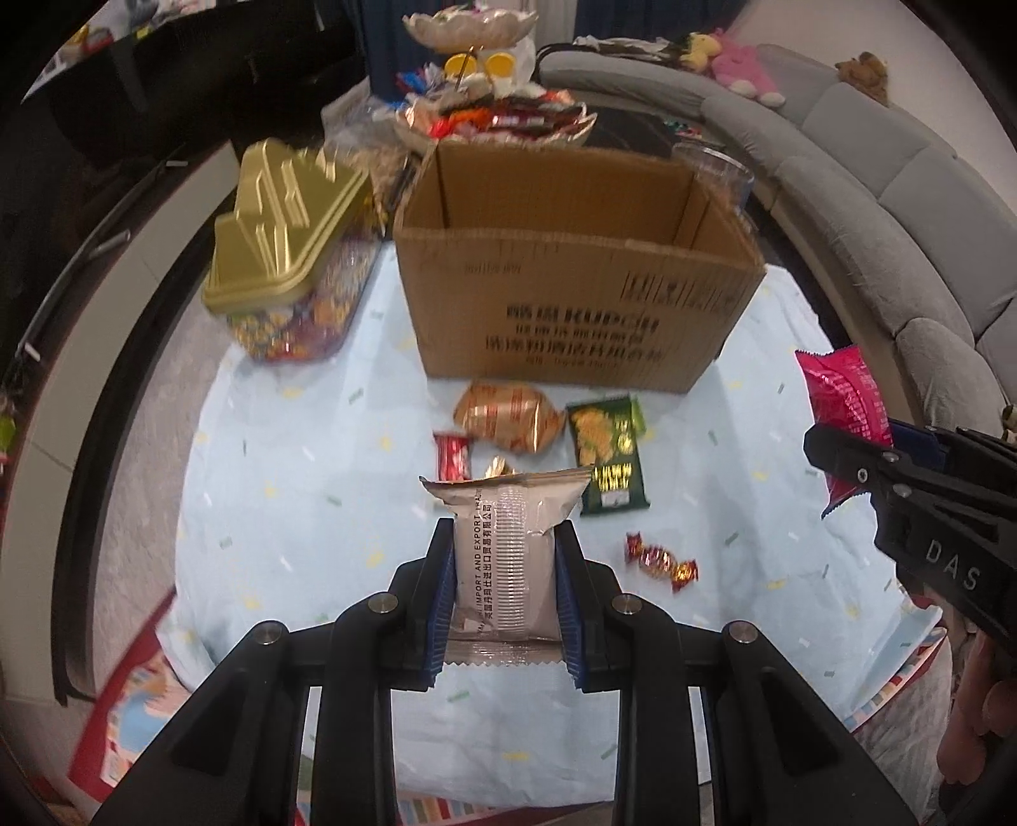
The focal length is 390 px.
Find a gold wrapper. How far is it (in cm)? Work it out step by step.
Position in the image: (513, 417)
Edge pixels: (462, 396), (559, 434)
Size in pixels = sqrt((559 - 462)**2 + (434 - 396)**2) = 104 px
True size ~ 7.4 cm
Depth = focal length * true size / size in pixels = 390 * 7.4 / 104 = 27.8 cm
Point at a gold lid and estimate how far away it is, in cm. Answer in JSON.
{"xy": [294, 199], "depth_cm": 25.8}
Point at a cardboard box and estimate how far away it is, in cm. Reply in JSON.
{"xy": [556, 265], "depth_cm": 21.0}
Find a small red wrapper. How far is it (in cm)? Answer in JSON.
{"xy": [838, 399], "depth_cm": 11.3}
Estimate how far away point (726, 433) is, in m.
0.31
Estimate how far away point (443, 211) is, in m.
0.32
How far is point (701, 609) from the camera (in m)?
0.24
